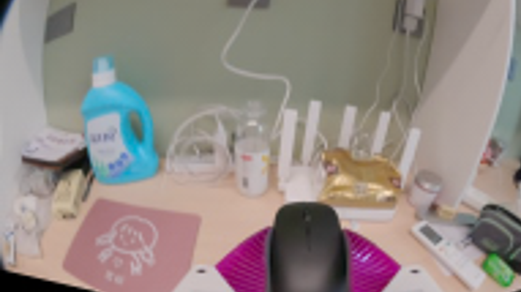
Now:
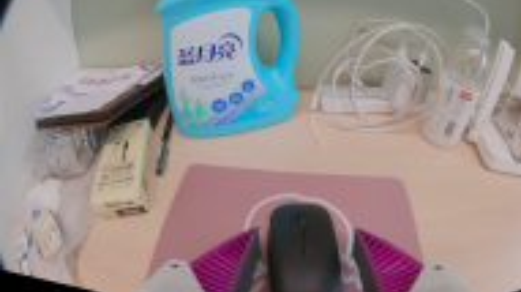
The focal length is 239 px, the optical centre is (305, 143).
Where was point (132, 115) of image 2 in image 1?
[74, 166]
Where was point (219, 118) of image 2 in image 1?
[113, 173]
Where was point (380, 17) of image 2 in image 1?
[210, 104]
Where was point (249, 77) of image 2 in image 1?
[124, 151]
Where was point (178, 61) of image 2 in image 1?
[91, 140]
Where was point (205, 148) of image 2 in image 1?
[106, 190]
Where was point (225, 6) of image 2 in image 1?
[107, 112]
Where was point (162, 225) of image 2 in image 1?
[81, 224]
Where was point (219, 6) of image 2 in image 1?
[105, 112]
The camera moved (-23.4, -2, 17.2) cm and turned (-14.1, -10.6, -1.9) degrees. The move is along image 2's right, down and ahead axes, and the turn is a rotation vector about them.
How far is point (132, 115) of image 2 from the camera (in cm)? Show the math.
In image 1: (74, 166)
Lens distortion: too large to triangulate
Depth ≈ 29.1 cm
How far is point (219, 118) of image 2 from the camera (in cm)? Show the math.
In image 1: (113, 173)
Lens distortion: too large to triangulate
Depth ≈ 29.0 cm
